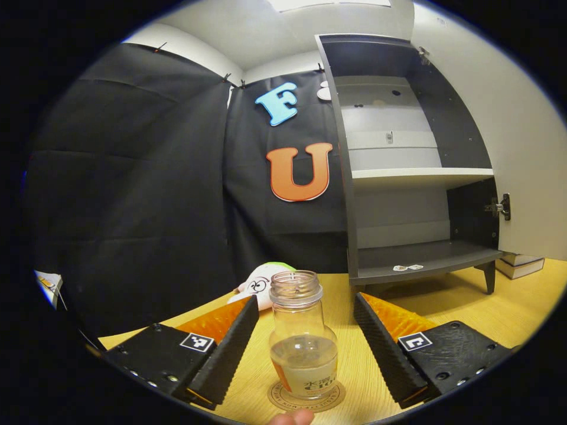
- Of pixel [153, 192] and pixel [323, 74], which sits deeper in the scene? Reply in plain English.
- Between pixel [153, 192] and pixel [323, 74], the object deeper in the scene is pixel [323, 74].
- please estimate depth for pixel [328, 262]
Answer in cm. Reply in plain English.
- Relative to the camera, pixel [328, 262] sits at a depth of 71.2 centimetres.
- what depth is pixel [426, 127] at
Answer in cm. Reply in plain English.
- Pixel [426, 127] sits 44.8 centimetres from the camera.
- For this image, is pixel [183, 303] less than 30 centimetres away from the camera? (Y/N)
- N
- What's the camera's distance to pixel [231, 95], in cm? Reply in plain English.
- The z-distance from the camera to pixel [231, 95] is 97.3 centimetres.
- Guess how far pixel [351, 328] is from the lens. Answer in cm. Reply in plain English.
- The camera is separated from pixel [351, 328] by 29.5 centimetres.
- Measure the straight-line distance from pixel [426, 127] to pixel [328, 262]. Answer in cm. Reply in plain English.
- The direct distance between pixel [426, 127] and pixel [328, 262] works out to 69.2 centimetres.
